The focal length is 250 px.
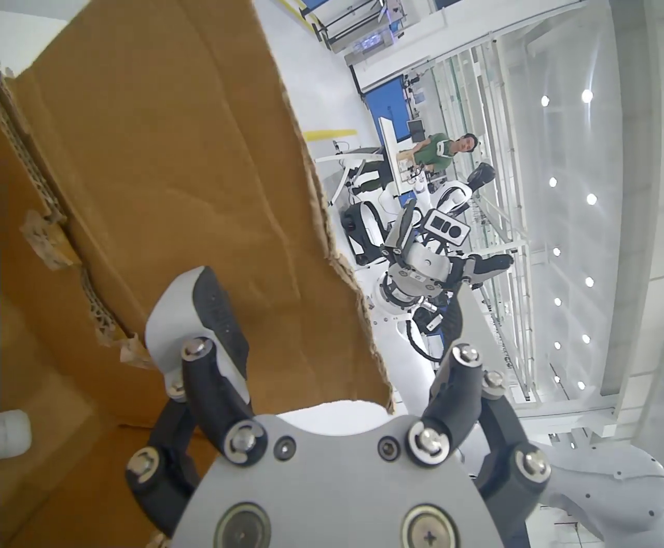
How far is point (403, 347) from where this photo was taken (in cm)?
40.2

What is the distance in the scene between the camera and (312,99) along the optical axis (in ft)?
8.934

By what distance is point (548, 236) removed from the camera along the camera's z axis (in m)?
5.299

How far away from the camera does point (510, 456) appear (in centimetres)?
6.3

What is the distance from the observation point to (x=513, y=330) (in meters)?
5.785

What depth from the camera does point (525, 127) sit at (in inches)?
178.81

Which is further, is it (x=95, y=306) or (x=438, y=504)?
(x=95, y=306)

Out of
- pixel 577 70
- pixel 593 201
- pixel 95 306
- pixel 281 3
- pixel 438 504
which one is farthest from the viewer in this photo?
pixel 593 201

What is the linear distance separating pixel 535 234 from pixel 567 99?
8.698 ft

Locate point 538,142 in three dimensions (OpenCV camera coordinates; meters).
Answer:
(3.936, -2.571, 4.592)

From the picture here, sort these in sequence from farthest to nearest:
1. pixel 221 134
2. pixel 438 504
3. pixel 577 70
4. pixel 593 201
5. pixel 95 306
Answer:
pixel 593 201 > pixel 577 70 > pixel 95 306 > pixel 221 134 > pixel 438 504

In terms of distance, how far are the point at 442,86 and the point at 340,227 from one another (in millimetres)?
4367

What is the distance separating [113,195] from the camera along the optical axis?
0.352 feet

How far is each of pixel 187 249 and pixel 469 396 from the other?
128mm

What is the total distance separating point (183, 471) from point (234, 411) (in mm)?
25

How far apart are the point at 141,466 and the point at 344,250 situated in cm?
263.5

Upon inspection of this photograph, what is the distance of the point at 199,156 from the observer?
100 millimetres

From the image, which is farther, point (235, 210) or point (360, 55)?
point (360, 55)

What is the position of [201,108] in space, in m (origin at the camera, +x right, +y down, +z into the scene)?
(-0.053, -0.065, 0.093)

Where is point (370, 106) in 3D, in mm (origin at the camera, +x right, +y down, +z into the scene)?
(666, -3304, 4779)

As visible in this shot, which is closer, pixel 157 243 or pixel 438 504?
pixel 438 504

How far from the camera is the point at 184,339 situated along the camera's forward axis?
0.082 metres

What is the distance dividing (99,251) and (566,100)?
6166 millimetres
